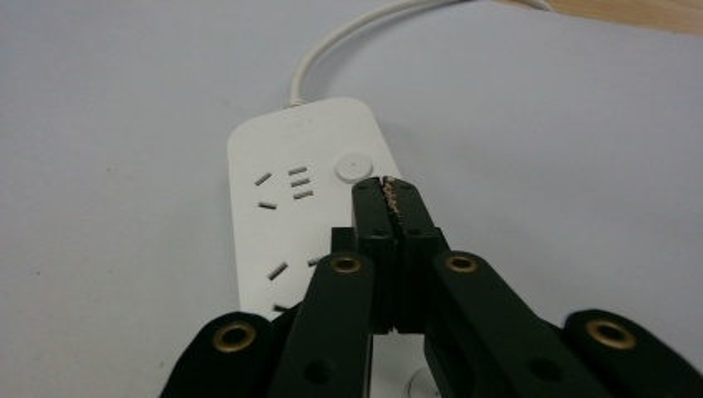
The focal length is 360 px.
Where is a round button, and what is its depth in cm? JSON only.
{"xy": [355, 165], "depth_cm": 14.3}
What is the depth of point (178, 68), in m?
0.253
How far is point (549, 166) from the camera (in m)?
0.173
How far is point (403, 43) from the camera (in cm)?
24.3
